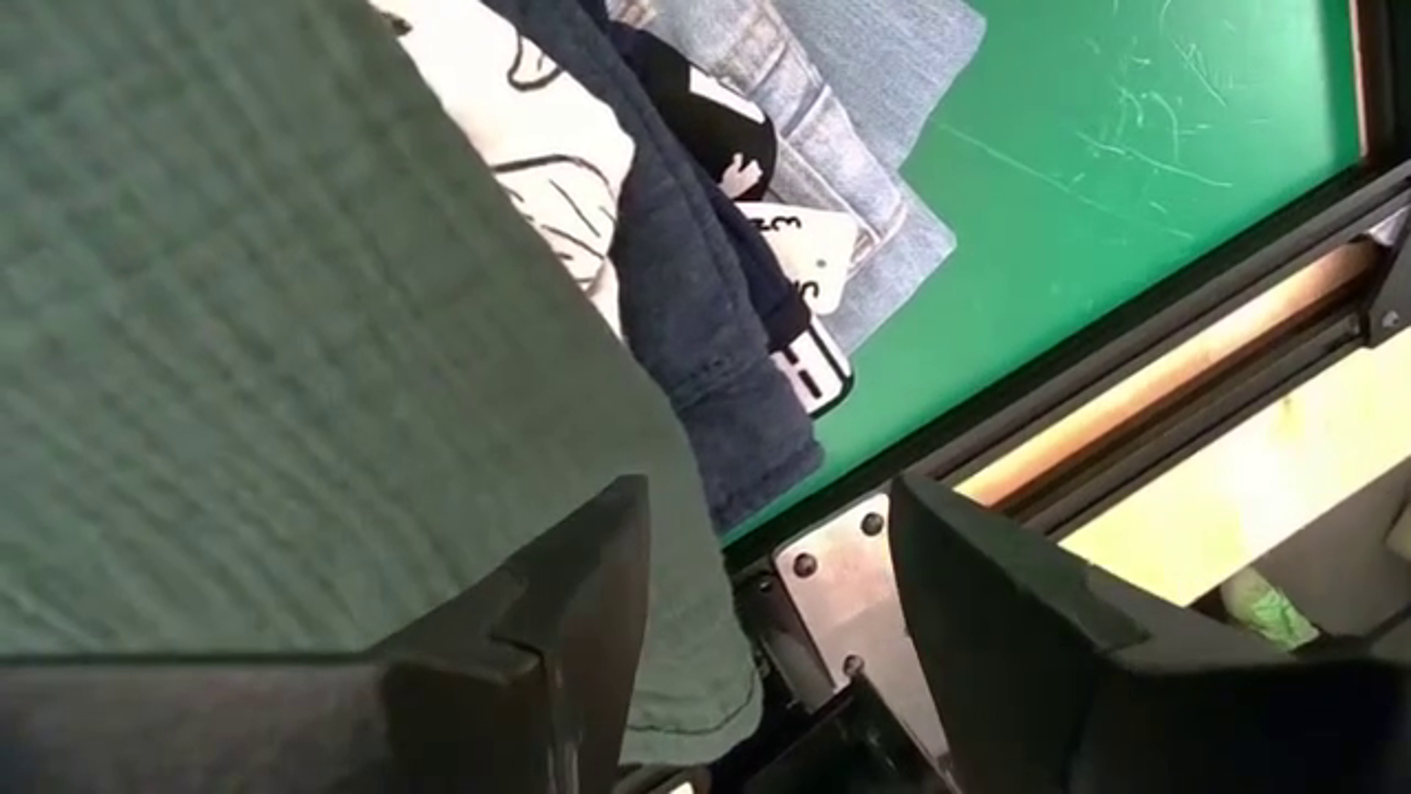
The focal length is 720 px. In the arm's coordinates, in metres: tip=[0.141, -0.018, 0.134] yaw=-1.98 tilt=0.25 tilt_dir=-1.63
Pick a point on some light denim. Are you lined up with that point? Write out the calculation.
Light denim: pixel (849, 100)
Where the gripper would land: (680, 402)
Error right in the picture: about 0.058 m
Error up in the picture: about 0.075 m
Picture right, in the arm's axes = (cos(yaw), sin(yaw)) = (cos(-1.98), sin(-1.98)) = (-0.398, -0.917)
Picture up, in the arm's axes = (-sin(yaw), cos(yaw)) = (0.917, -0.398)
Move = error right * picture right + error up * picture up = 0.058 * (-0.398, -0.917) + 0.075 * (0.917, -0.398) = (0.046, -0.083) m
Target = tip + move = (0.141, -0.018) + (0.046, -0.083) = (0.187, -0.101) m
Distance to move = sqrt(0.046^2 + (-0.083)^2) = 0.095 m
Lined up (within 0.02 m)? 0.095 >= 0.02, so no
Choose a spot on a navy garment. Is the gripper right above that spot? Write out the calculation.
Navy garment: pixel (706, 290)
Where the gripper would land: (680, 402)
Error right in the picture: about 0.006 m
Error up in the picture: about 0.027 m
Picture right, in the arm's axes = (cos(yaw), sin(yaw)) = (cos(-1.98), sin(-1.98)) = (-0.398, -0.917)
Picture up, in the arm's axes = (-sin(yaw), cos(yaw)) = (0.917, -0.398)
Move = error right * picture right + error up * picture up = 0.006 * (-0.398, -0.917) + 0.027 * (0.917, -0.398) = (0.022, -0.016) m
Target = tip + move = (0.141, -0.018) + (0.022, -0.016) = (0.163, -0.034) m
Distance to move = sqrt(0.022^2 + (-0.016)^2) = 0.027 m
Lined up (within 0.02 m)? 0.027 >= 0.02, so no
